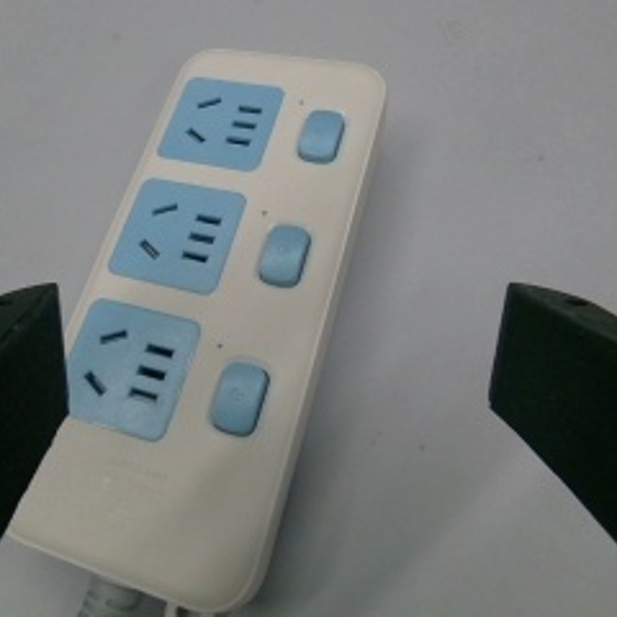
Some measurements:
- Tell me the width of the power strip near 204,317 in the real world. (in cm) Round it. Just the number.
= 7
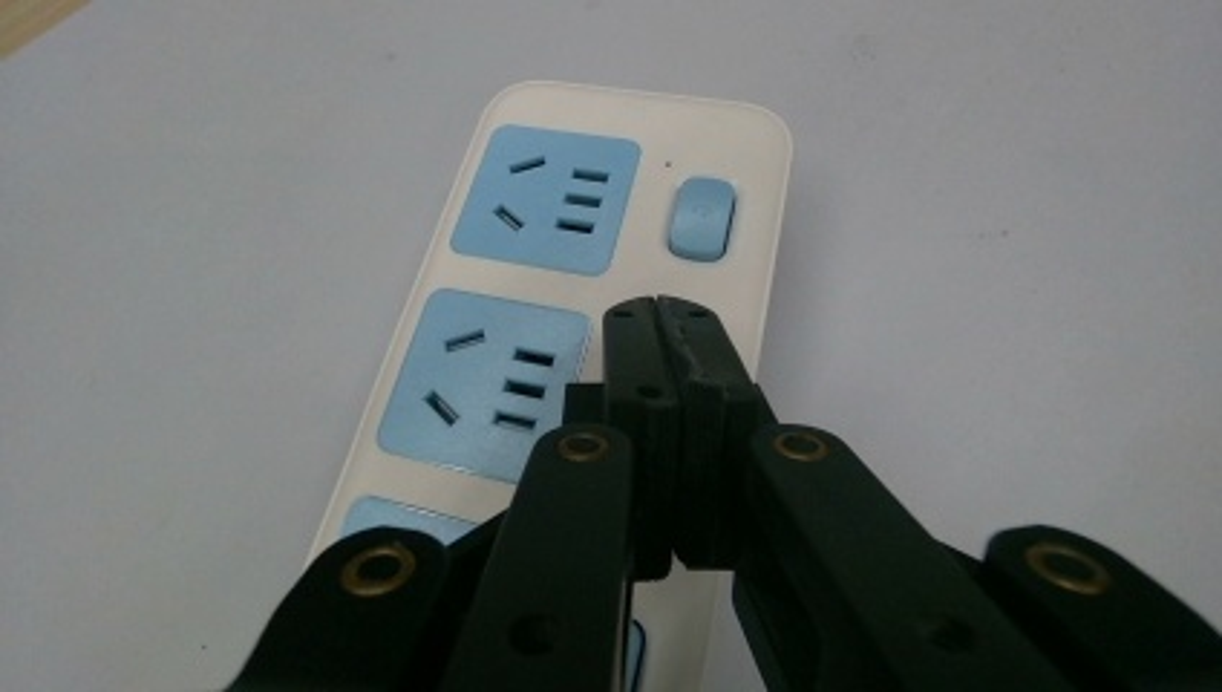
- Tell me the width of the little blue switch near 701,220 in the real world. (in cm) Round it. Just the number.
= 1
